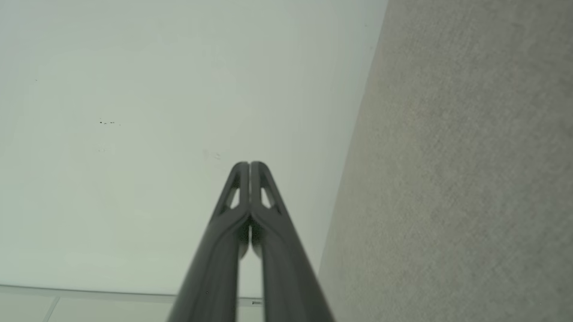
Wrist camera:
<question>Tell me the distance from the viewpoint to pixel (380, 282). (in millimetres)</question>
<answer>333mm</answer>
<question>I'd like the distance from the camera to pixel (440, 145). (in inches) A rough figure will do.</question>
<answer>9in</answer>
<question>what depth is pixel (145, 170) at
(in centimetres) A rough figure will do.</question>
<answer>72cm</answer>
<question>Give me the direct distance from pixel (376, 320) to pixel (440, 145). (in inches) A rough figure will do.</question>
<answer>9in</answer>
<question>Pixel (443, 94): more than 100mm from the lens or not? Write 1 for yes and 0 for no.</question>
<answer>1</answer>
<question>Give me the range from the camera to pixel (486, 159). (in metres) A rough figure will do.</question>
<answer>0.19m</answer>
